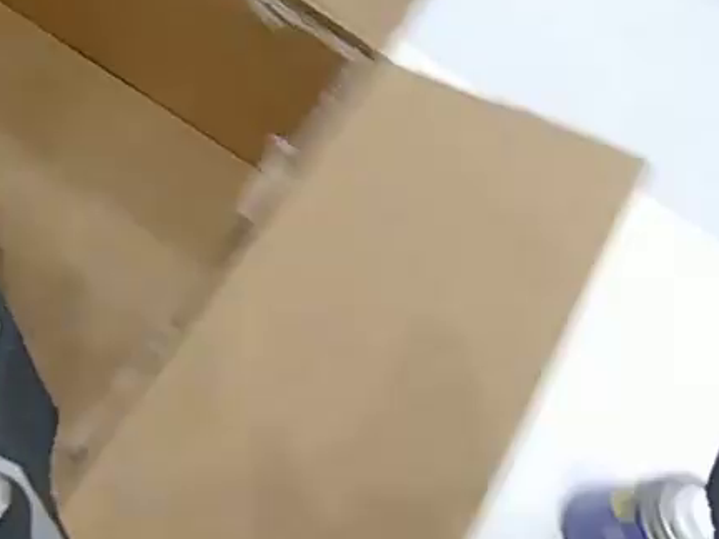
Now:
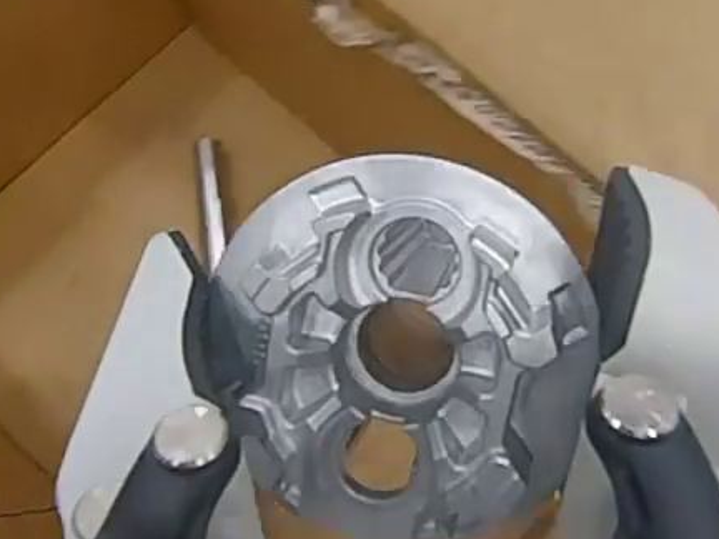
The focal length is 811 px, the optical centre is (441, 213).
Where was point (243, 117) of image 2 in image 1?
out of view
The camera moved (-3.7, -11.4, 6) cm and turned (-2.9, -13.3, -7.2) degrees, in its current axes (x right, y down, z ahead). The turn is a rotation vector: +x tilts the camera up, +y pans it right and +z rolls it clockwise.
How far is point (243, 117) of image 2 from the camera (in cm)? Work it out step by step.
Same point in image 1: out of view, so can't triangulate
Depth by eye ≈ 43.9 cm
